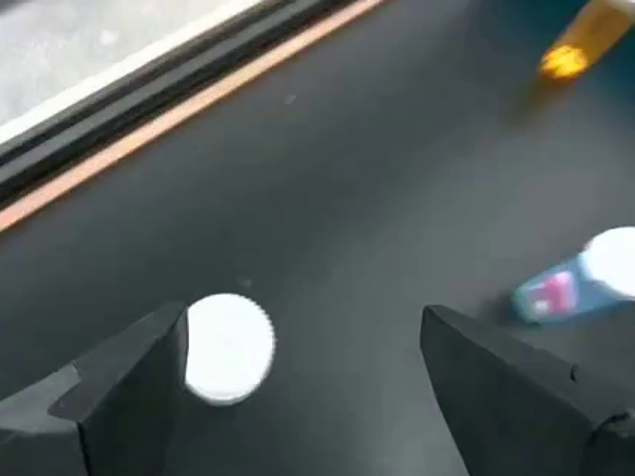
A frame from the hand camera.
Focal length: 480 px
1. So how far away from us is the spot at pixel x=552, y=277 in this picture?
Around 8.6 inches.
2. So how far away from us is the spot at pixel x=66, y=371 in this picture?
Around 2.7 inches.
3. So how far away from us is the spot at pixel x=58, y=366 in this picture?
Around 7.7 inches.
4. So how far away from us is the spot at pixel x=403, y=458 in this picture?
Around 8.2 inches.
